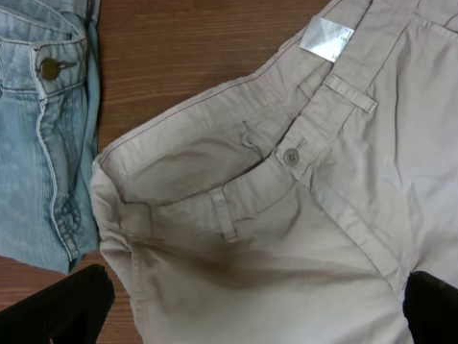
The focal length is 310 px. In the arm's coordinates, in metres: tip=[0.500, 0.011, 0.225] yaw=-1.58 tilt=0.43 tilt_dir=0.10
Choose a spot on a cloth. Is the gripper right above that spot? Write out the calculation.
Cloth: at (23, 111)
Spot straight below the gripper: (267, 196)
Gap right in the picture ≈ -0.206 m
Gap up in the picture ≈ 0.076 m
Picture right, in the arm's axes = (cos(yaw), sin(yaw)) = (cos(-1.58), sin(-1.58)) = (-0.009, -1.000)
Picture up, in the arm's axes = (-sin(yaw), cos(yaw)) = (1.000, -0.009)
Move = gap right × picture right + gap up × picture up = -0.206 × (-0.009, -1.000) + 0.076 × (1.000, -0.009) = (0.078, 0.205) m
Target = tip + move = (0.500, 0.011) + (0.078, 0.205) = (0.578, 0.216) m
Distance to move = √(0.078² + 0.205²) = 0.219 m
Lined up (within 0.02 m)? 0.219 ≥ 0.02, so no
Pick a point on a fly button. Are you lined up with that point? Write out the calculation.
Fly button: at (292, 157)
Spot straight below the gripper: (267, 196)
Gap right in the picture ≈ 0.025 m
Gap up in the picture ≈ 0.041 m
Picture right, in the arm's axes = (cos(yaw), sin(yaw)) = (cos(-1.58), sin(-1.58)) = (-0.009, -1.000)
Picture up, in the arm's axes = (-sin(yaw), cos(yaw)) = (1.000, -0.009)
Move = gap right × picture right + gap up × picture up = 0.025 × (-0.009, -1.000) + 0.041 × (1.000, -0.009) = (0.041, -0.025) m
Target = tip + move = (0.500, 0.011) + (0.041, -0.025) = (0.541, -0.014) m
Distance to move = √(0.041² + (-0.025)²) = 0.048 m
Lined up (within 0.02 m)? 0.048 ≥ 0.02, so no
